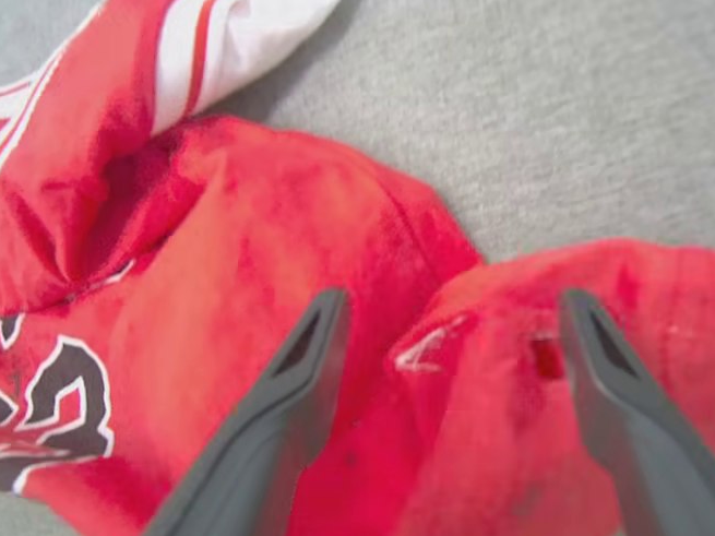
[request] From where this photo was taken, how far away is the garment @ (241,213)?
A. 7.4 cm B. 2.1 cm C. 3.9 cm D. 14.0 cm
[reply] D. 14.0 cm
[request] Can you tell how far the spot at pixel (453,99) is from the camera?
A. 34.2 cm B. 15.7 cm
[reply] B. 15.7 cm
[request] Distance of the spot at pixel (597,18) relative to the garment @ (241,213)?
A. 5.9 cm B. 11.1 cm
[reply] B. 11.1 cm
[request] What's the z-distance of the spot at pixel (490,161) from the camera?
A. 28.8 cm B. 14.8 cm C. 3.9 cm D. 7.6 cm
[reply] B. 14.8 cm
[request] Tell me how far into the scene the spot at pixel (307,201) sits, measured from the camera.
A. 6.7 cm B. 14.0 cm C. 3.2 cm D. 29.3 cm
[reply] B. 14.0 cm
